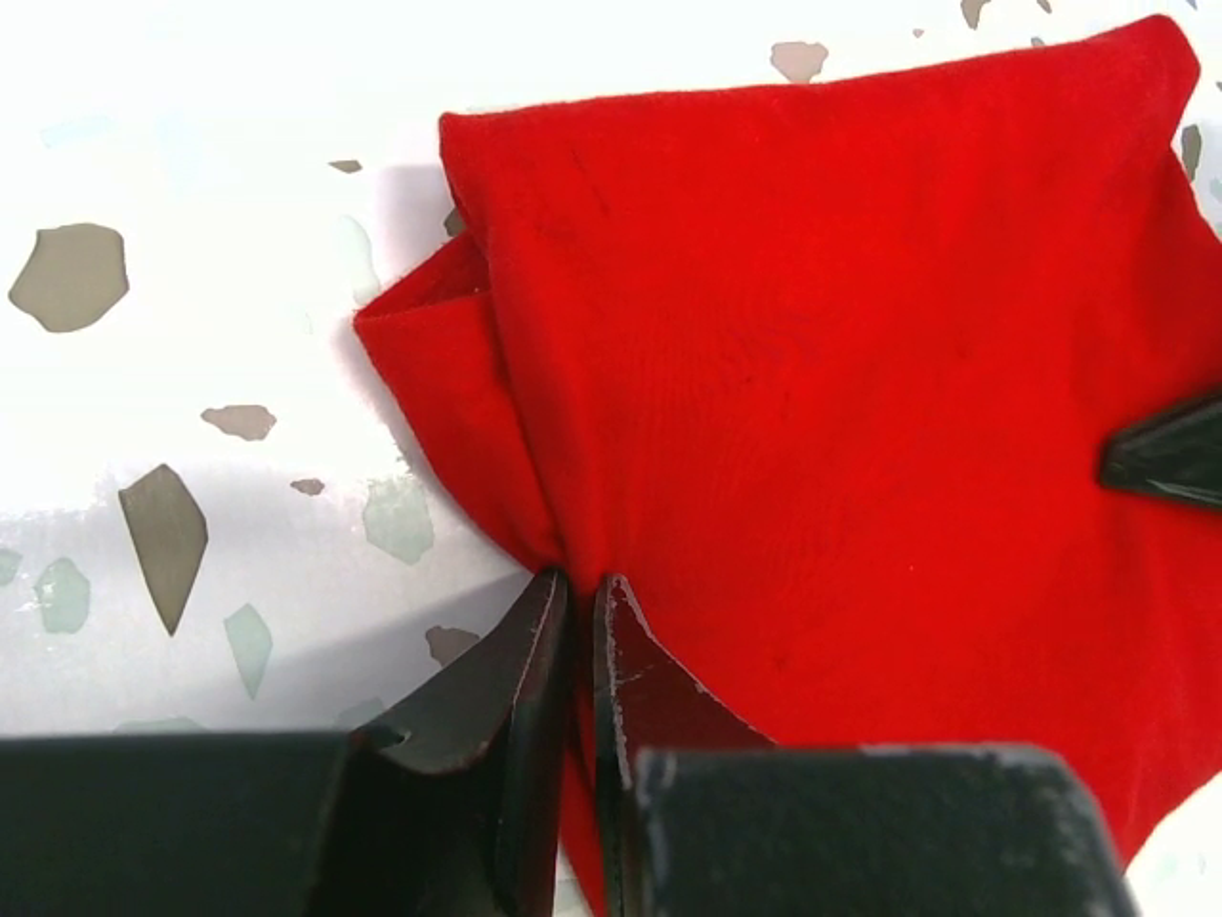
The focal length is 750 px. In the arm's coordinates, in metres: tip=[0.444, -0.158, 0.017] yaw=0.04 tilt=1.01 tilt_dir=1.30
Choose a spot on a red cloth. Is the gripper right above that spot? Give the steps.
Red cloth: pixel (787, 354)
Where the gripper would land: (578, 586)
Gap right in the picture: about 0.050 m
Gap up in the picture: about 0.052 m
Picture right, in the arm's axes = (cos(yaw), sin(yaw)) = (cos(0.04), sin(0.04)) = (0.999, 0.040)
Picture up, in the arm's axes = (-sin(yaw), cos(yaw)) = (-0.040, 0.999)
Move = gap right * picture right + gap up * picture up = 0.050 * (0.999, 0.040) + 0.052 * (-0.040, 0.999) = (0.048, 0.054) m
New position = tip + move = (0.444, -0.158) + (0.048, 0.054) = (0.492, -0.104) m
Length of the move = sqrt(0.048^2 + 0.054^2) = 0.072 m
Lined up (within 0.02 m)? 0.072 >= 0.02, so no
